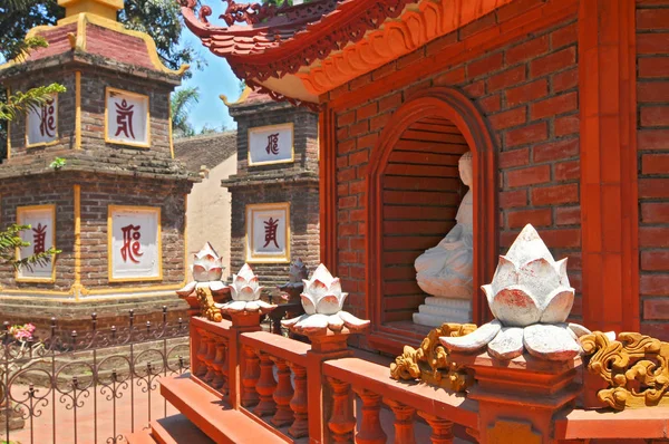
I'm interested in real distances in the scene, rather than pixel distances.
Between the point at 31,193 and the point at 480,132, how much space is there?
37.6 feet

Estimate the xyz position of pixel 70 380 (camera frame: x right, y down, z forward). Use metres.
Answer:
(-4.74, 2.86, 10.34)

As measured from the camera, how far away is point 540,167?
3312mm

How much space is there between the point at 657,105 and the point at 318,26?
2217 millimetres

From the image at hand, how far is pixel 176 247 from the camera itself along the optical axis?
1366 centimetres

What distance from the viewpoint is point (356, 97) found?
16.6 ft

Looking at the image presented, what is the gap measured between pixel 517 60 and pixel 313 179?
12292 mm

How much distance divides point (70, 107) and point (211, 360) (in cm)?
891

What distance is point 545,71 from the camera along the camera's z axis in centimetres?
329

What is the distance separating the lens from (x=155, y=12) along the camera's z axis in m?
21.4

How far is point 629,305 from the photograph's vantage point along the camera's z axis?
9.32 feet

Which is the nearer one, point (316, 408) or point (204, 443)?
point (316, 408)

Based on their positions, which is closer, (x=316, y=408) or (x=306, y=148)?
(x=316, y=408)

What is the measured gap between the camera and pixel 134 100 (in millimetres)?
13039

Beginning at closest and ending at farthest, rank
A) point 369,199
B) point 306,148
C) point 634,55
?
1. point 634,55
2. point 369,199
3. point 306,148

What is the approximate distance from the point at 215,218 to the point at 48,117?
10.4 meters

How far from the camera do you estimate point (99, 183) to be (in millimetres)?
12062

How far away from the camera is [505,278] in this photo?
200 cm

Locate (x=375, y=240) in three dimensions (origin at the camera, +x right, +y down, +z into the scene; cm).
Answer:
(34, 15, 475)

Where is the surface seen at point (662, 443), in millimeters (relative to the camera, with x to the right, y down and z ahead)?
(1273, 858, 2229)

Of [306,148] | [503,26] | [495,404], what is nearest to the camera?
[495,404]

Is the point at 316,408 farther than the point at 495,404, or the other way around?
the point at 316,408

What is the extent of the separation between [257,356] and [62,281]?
898cm
